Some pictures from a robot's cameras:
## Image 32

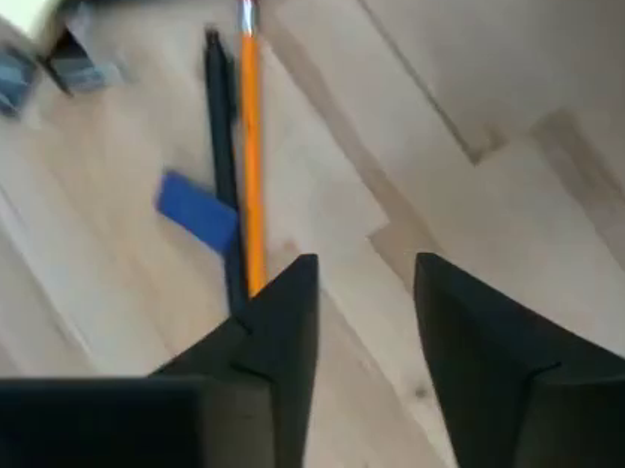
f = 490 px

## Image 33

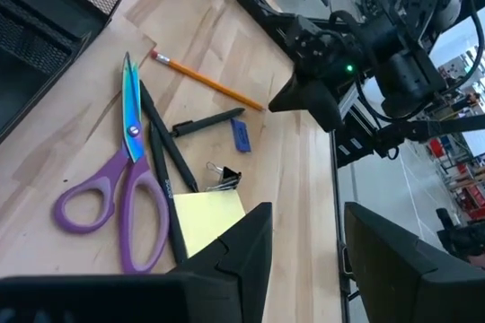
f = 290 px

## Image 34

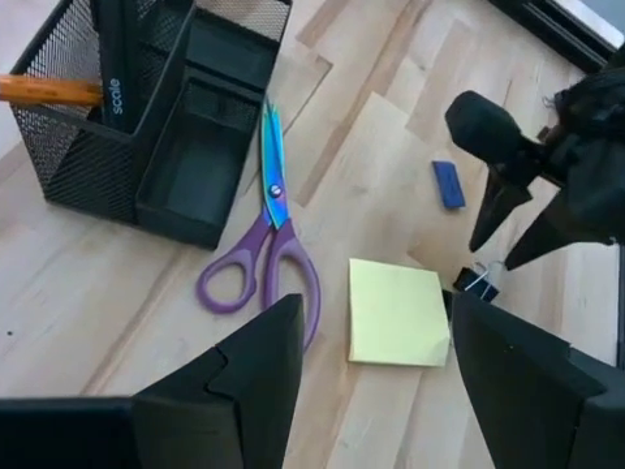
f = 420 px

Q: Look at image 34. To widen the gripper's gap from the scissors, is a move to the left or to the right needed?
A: right
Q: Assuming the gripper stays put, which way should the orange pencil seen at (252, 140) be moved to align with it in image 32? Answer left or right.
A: right
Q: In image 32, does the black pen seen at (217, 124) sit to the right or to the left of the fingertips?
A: left
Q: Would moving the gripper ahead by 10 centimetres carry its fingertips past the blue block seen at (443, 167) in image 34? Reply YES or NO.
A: NO
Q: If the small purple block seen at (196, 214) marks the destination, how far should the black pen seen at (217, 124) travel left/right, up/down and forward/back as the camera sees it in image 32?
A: left 1.0 centimetres, then down 4.2 centimetres, then forward 0.0 centimetres
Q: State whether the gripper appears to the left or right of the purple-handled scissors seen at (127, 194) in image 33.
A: right
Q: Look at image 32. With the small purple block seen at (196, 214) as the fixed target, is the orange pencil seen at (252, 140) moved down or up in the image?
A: down
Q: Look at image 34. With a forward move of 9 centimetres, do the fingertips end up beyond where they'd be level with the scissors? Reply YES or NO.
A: NO
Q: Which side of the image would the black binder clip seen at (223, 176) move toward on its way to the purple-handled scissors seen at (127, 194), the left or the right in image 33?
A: left
